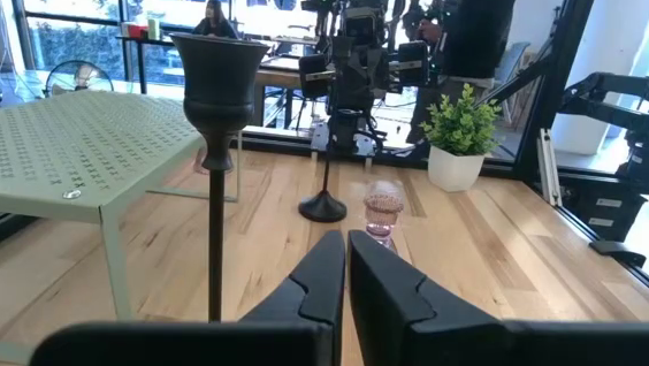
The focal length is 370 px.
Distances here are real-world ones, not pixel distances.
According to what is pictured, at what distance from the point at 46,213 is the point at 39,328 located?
14.4 centimetres

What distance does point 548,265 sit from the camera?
0.48 meters

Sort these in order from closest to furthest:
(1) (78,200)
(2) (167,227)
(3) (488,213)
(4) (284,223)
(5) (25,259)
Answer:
(1) (78,200) < (5) (25,259) < (2) (167,227) < (4) (284,223) < (3) (488,213)

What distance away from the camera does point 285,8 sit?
3.68 meters

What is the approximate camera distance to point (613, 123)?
809mm

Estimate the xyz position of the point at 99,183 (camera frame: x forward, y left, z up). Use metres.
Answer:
(0.238, 0.147, 0.000)

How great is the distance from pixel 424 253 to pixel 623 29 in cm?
356.4

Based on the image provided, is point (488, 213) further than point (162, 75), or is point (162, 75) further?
point (162, 75)

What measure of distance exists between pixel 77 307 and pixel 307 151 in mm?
515

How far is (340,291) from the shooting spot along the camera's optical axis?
0.227 feet

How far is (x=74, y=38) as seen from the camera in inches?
156.42

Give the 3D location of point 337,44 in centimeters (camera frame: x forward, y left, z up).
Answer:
(55.2, -1.9, 20.5)

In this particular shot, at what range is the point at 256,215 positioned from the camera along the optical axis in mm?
514

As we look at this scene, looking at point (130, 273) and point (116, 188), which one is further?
point (130, 273)

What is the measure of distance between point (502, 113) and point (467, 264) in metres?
0.36

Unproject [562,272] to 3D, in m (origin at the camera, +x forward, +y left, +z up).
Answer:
(0.465, -0.293, -0.110)

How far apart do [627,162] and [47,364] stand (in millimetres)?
996

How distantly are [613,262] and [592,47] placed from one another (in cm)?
328.8

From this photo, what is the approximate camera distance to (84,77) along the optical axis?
362.5cm

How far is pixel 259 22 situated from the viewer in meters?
3.74

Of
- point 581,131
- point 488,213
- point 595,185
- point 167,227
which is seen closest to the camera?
point 167,227

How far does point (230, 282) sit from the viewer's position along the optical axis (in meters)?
0.38

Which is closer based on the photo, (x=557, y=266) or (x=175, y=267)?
(x=175, y=267)
